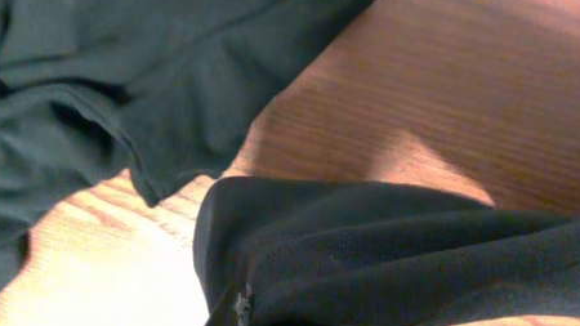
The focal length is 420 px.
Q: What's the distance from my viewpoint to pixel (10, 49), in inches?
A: About 10.3 in.
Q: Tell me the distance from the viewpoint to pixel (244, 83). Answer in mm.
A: About 258 mm.
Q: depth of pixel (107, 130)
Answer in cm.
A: About 26.3 cm.
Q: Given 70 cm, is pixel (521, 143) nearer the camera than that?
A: Yes.
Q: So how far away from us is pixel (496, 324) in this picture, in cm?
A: About 28.6 cm.
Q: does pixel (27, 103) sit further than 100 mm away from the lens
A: Yes.
